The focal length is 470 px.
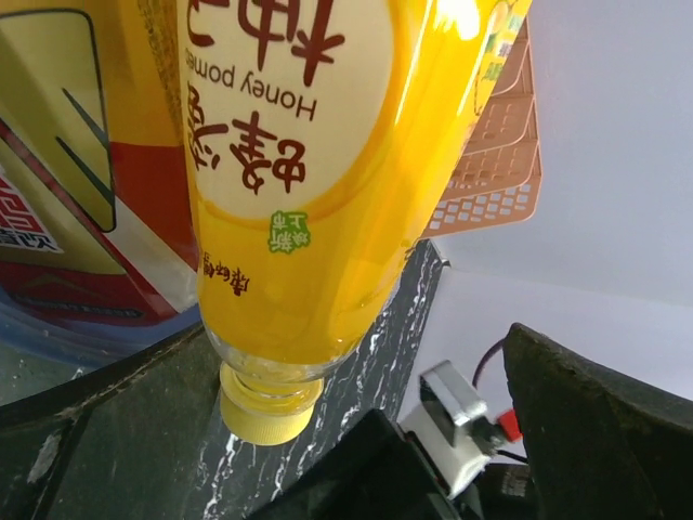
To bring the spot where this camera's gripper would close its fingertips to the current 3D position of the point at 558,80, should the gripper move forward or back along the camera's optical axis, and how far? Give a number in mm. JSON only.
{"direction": "forward", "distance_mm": 441}

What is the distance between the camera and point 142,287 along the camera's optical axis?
130 mm

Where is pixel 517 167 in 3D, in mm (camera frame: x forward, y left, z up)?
(626, -233, 126)

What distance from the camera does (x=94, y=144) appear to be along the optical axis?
0.097 meters

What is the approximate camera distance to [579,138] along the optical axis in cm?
66.0

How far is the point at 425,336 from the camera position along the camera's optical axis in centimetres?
113.2

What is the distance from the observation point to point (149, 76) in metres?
0.092

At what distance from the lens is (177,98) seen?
0.097m

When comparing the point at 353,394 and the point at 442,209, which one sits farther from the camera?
the point at 353,394

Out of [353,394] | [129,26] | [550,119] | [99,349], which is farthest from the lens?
[353,394]

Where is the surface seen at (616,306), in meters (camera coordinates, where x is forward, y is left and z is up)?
(0.991, -0.592, -0.101)

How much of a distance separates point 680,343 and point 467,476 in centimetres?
85.4

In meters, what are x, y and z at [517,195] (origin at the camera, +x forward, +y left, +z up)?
(0.685, -0.254, 0.096)

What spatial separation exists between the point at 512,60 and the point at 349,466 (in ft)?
1.465

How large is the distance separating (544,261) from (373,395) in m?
0.467

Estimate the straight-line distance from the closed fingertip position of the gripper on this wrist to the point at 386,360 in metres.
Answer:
0.832

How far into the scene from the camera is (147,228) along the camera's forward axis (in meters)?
0.116

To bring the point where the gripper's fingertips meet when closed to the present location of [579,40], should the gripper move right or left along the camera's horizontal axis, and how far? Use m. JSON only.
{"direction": "right", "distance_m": 0.269}

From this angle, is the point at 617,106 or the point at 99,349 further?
the point at 617,106

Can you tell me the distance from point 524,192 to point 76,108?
67.3cm

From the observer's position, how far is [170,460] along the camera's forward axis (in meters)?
0.108

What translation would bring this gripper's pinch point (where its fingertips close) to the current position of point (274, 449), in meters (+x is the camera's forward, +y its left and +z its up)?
(0.519, 0.107, -0.249)

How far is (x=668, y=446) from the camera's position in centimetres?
6.2

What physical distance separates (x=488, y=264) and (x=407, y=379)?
33.4cm

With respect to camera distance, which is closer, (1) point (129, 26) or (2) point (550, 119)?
(1) point (129, 26)

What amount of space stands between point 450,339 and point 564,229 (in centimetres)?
40.0

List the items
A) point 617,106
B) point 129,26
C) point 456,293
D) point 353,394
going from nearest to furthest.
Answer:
point 129,26 → point 617,106 → point 353,394 → point 456,293
